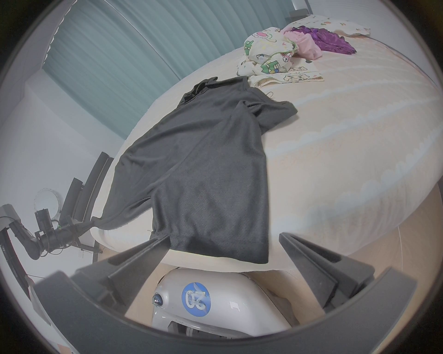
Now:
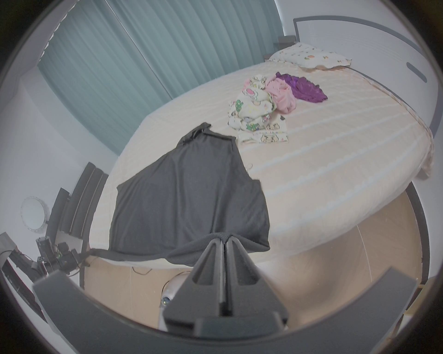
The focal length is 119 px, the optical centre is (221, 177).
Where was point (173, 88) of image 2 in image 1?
[182, 71]
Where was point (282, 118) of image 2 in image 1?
[308, 61]
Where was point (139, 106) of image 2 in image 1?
[148, 92]
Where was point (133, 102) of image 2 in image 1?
[142, 88]
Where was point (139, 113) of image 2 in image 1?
[149, 99]
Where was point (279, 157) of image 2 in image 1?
[317, 93]
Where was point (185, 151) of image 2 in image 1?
[184, 111]
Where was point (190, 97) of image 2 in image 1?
[198, 72]
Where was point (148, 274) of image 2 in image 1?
hidden
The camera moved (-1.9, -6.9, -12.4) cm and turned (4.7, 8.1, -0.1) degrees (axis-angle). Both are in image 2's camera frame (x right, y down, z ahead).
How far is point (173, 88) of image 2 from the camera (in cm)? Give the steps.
Same point in image 1: (182, 71)
Lens distortion: too large to triangulate
Depth ~ 130.4 cm
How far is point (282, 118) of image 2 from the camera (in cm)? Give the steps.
Same point in image 1: (308, 61)
Lens distortion: too large to triangulate
Depth ~ 34.8 cm
